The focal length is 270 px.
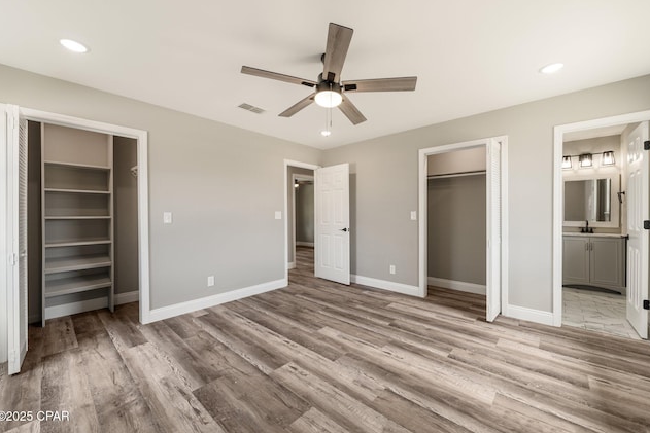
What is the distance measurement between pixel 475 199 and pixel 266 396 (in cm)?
396

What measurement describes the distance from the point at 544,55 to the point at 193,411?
3.70m

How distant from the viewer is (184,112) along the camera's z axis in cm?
337

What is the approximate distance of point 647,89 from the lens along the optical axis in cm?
252

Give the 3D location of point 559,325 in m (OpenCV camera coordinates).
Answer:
(2.59, 1.20, 2.95)

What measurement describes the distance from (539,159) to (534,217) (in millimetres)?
659

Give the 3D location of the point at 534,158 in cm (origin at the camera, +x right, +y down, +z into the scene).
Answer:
(240, -66, 308)

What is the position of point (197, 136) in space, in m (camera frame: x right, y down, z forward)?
(-1.68, -1.06, 3.51)

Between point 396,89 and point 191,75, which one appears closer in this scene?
point 396,89

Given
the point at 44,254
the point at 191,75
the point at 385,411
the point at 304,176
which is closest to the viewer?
the point at 385,411

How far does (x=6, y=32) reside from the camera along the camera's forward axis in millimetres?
1894

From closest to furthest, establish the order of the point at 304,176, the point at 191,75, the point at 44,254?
1. the point at 191,75
2. the point at 44,254
3. the point at 304,176

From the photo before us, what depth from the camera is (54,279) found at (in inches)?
131

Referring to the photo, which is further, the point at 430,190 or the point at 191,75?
the point at 430,190

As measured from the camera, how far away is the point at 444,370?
215cm

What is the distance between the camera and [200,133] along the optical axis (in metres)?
3.53

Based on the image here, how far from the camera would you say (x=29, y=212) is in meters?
3.00

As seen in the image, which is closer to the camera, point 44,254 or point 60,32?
point 60,32

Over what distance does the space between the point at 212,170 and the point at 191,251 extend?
1.13m

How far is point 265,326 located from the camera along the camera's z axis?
298 cm

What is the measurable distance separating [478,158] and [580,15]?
2521mm

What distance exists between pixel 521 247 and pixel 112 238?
512 centimetres

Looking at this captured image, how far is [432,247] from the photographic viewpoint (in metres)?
4.70
